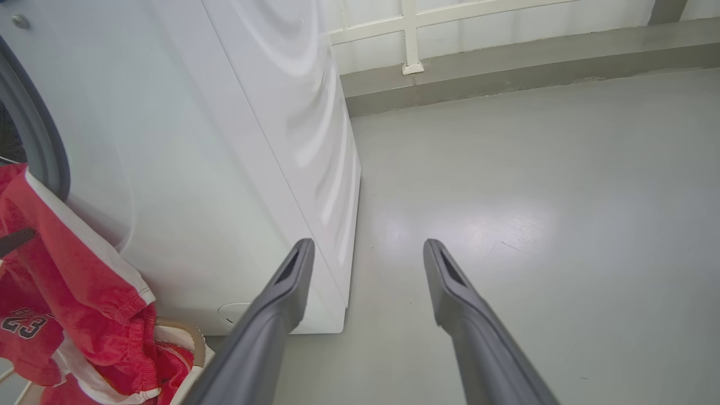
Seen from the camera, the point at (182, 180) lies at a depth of 20.6 centimetres.
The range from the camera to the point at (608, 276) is 40.2 centimetres.
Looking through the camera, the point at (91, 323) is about 29.1 centimetres away.
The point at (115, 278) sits 27.5 centimetres from the camera.
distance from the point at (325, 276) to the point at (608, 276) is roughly 42.3 centimetres
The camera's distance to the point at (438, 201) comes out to 60.0 centimetres.
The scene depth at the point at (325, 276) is 36.1 centimetres.
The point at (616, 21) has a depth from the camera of 95.0 centimetres.
